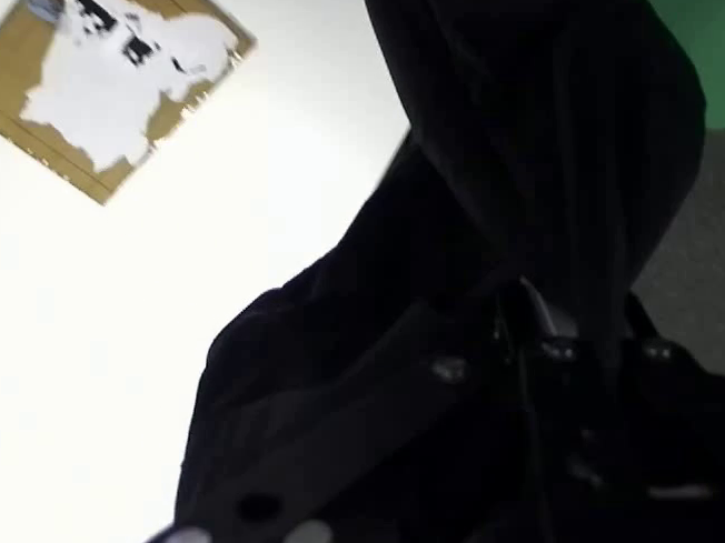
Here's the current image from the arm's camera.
From the viewpoint, the surface at <13, 521> is farther than the surface at <220, 302> by approximately 11.2 inches.
The scene depth at the surface at <155, 189> is 37.3 inches.
Of the surface at <268, 41> and the surface at <172, 258>, the one farther from the camera is the surface at <172, 258>.
The z-distance from the camera to the surface at <35, 423> is 47.1 inches.
The surface at <45, 91> has a depth from the camera of 34.6 inches.
A string stretched from the surface at <13, 521> to the surface at <45, 91> would measure 31.2 inches.
